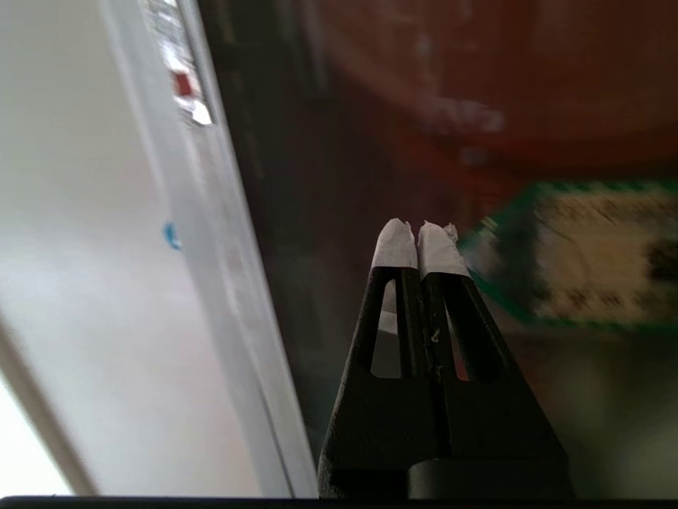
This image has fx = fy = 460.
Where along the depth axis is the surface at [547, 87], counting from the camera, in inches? 10.8in
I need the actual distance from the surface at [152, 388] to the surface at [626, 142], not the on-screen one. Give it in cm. 84.3cm
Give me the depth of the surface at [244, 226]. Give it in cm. 35.3cm
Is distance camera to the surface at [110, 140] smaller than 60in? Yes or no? yes
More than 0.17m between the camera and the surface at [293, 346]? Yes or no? yes
